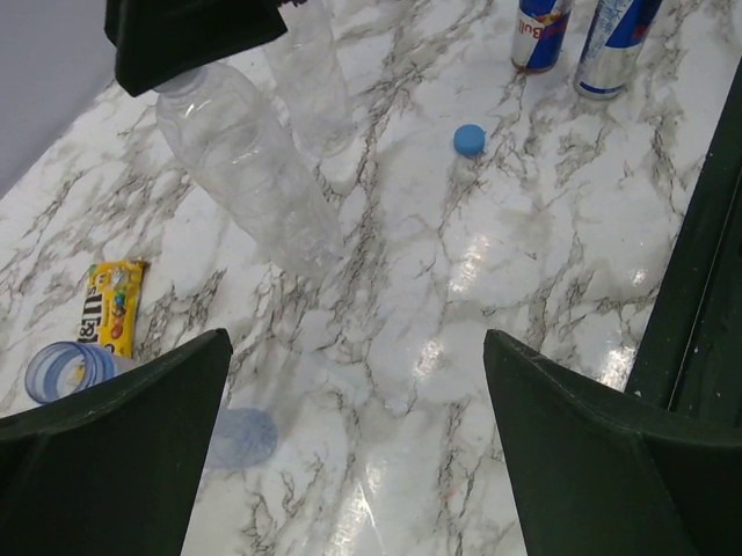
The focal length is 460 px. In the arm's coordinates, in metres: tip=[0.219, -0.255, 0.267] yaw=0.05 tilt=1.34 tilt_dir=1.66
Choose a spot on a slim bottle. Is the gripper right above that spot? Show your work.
Slim bottle: at (217, 122)
Spot straight below the gripper: (413, 440)
Offset right in the picture: about -0.084 m
Offset up in the picture: about 0.138 m
Picture right, in the arm's axes = (cos(yaw), sin(yaw)) = (cos(0.05), sin(0.05)) = (0.999, 0.050)
Picture up, in the arm's axes = (-sin(yaw), cos(yaw)) = (-0.050, 0.999)
Move = offset right * picture right + offset up * picture up = -0.084 * (0.999, 0.050) + 0.138 * (-0.050, 0.999) = (-0.091, 0.134) m
New position = tip + move = (0.219, -0.255) + (-0.091, 0.134) = (0.128, -0.121) m
Length of the move = sqrt((-0.091)^2 + 0.134^2) = 0.162 m
Lined up (within 0.02 m)? 0.162 >= 0.02, so no
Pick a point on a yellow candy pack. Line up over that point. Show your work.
Yellow candy pack: at (114, 283)
Spot straight below the gripper: (413, 440)
Offset right in the picture: about -0.288 m
Offset up in the picture: about 0.150 m
Picture right, in the arm's axes = (cos(yaw), sin(yaw)) = (cos(0.05), sin(0.05)) = (0.999, 0.050)
Picture up, in the arm's axes = (-sin(yaw), cos(yaw)) = (-0.050, 0.999)
Move = offset right * picture right + offset up * picture up = -0.288 * (0.999, 0.050) + 0.150 * (-0.050, 0.999) = (-0.295, 0.135) m
New position = tip + move = (0.219, -0.255) + (-0.295, 0.135) = (-0.076, -0.120) m
Length of the move = sqrt((-0.295)^2 + 0.135^2) = 0.324 m
Lined up to begin with (within 0.02 m)? 0.324 >= 0.02, so no
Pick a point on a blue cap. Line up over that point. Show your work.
Blue cap: at (470, 136)
Spot straight below the gripper: (413, 440)
Offset right in the picture: about 0.073 m
Offset up in the picture: about 0.297 m
Picture right, in the arm's axes = (cos(yaw), sin(yaw)) = (cos(0.05), sin(0.05)) = (0.999, 0.050)
Picture up, in the arm's axes = (-sin(yaw), cos(yaw)) = (-0.050, 0.999)
Move = offset right * picture right + offset up * picture up = 0.073 * (0.999, 0.050) + 0.297 * (-0.050, 0.999) = (0.058, 0.300) m
New position = tip + move = (0.219, -0.255) + (0.058, 0.300) = (0.277, 0.045) m
Length of the move = sqrt(0.058^2 + 0.300^2) = 0.306 m
Lined up to begin with (within 0.02 m)? 0.306 >= 0.02, so no
